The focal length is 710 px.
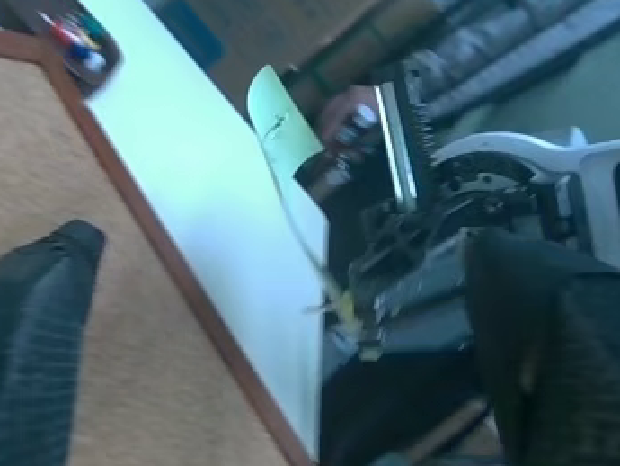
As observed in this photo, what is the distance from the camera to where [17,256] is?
87 millimetres

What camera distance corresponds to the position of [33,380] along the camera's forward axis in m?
0.070

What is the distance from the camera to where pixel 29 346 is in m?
0.069

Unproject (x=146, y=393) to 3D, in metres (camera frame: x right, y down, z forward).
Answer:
(-0.060, 0.058, 0.255)

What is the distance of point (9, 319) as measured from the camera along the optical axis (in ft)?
0.226

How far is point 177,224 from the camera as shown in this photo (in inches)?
15.26

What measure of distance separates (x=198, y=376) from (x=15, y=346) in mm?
232

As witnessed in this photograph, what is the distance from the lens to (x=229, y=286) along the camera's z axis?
39.6 centimetres

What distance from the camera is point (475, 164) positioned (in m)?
0.238

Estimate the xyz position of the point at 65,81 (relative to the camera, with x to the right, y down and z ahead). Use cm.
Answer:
(-12.3, -7.6, 34.1)

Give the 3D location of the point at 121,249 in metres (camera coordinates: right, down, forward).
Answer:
(-0.081, 0.007, 0.299)

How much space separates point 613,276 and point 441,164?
16.3 centimetres

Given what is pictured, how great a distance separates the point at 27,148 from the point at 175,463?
0.455 feet

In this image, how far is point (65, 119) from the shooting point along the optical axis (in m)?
0.323

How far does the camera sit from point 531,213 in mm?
224

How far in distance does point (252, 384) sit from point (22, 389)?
261 millimetres

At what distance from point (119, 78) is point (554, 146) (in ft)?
1.008
